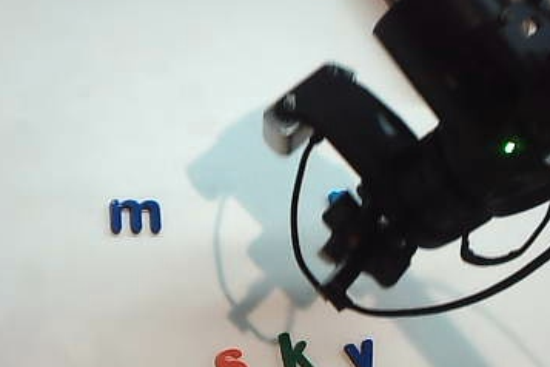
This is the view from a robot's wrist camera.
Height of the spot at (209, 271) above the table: 0.0 centimetres
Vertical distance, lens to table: 46.5 centimetres
